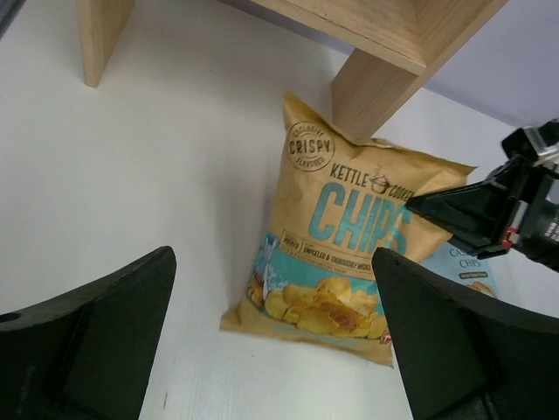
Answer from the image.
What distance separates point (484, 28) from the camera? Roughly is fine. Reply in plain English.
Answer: I'd estimate 679mm.
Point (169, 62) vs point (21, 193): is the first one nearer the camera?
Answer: No
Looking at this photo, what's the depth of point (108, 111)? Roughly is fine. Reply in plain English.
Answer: Point (108, 111) sits about 451mm away.
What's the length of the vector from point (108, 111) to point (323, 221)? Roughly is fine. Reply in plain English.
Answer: roughly 336mm
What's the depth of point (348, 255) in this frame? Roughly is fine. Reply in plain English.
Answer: 321mm.
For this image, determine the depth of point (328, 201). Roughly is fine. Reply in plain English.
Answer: Close to 305mm.
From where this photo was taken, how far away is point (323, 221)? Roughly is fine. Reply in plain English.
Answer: Estimated at 310mm.
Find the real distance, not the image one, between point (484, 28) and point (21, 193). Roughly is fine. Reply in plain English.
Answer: I'd say 837mm.
